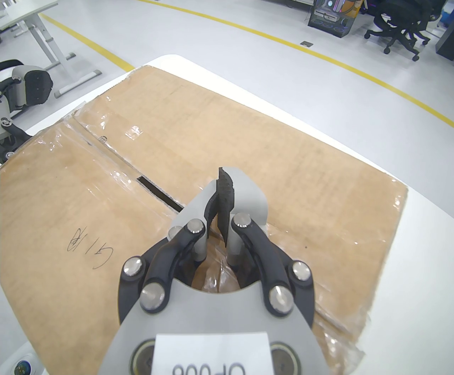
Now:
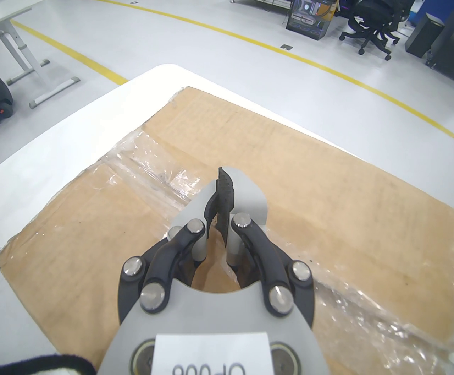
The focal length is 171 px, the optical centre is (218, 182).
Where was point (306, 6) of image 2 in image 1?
[330, 2]
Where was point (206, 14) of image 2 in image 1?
[227, 11]
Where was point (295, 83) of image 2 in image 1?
[312, 81]
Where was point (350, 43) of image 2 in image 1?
[375, 42]
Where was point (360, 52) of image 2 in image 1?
[385, 51]
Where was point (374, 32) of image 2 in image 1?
[402, 31]
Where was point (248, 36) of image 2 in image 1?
[267, 33]
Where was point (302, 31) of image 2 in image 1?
[325, 28]
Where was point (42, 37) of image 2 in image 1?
[70, 31]
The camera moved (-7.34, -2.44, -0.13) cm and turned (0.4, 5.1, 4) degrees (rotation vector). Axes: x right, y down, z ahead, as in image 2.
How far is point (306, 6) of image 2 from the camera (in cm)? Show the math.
Same point in image 1: (330, 2)
Lens distortion: too large to triangulate
Estimated depth ≈ 178.8 cm
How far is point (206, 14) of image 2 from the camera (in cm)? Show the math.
Same point in image 1: (227, 11)
Lens distortion: too large to triangulate
Estimated depth ≈ 226.4 cm
